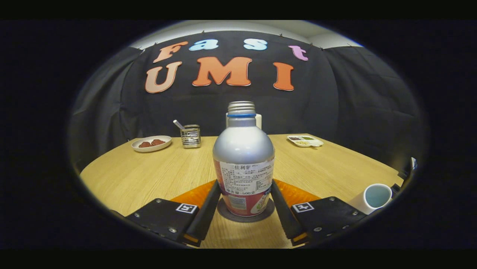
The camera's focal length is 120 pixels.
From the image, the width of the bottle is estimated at 0.057 metres.
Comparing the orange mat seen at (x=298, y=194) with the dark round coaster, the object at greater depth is the dark round coaster.
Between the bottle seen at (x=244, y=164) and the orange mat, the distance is 0.063 metres.
